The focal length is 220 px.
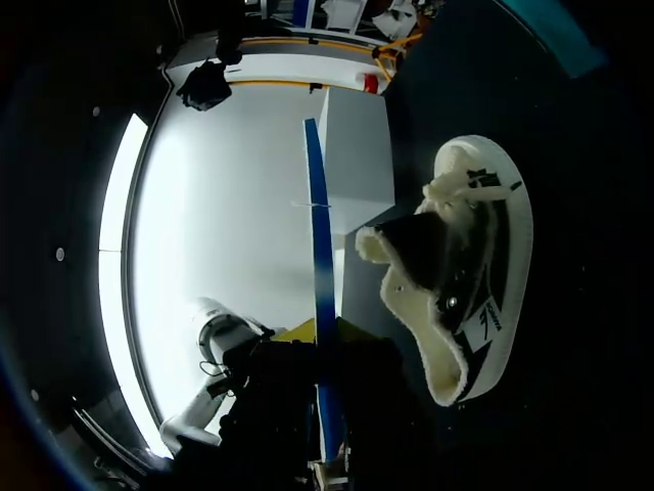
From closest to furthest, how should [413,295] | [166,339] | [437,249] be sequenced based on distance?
[437,249] < [413,295] < [166,339]

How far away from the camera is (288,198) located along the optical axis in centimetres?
165.5

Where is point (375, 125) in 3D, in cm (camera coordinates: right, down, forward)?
(10.2, -25.6, 41.4)

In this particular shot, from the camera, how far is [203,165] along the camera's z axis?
1.554m

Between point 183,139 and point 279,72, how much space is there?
116.9cm

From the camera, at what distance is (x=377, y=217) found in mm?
486

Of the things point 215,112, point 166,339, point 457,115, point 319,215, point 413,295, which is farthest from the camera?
point 215,112

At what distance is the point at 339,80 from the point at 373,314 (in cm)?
231.4

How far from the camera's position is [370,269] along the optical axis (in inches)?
20.12

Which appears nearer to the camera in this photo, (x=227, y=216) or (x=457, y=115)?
(x=457, y=115)

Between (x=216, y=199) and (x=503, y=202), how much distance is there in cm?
180.8

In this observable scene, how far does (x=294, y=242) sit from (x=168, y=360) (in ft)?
5.742

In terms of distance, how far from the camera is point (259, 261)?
1595mm

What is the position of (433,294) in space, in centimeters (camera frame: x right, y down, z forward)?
(6.3, 3.1, 11.6)

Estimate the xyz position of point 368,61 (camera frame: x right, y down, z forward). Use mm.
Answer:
(389, -1769, 1535)

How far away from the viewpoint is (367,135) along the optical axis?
406 millimetres

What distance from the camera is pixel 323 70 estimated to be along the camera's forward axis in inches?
65.55

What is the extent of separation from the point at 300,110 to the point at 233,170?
81.3cm

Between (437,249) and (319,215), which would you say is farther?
(437,249)

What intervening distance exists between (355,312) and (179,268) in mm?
1595

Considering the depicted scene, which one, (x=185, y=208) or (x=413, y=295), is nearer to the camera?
(x=413, y=295)

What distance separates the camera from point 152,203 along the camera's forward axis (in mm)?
1467

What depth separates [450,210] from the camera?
0.136 meters
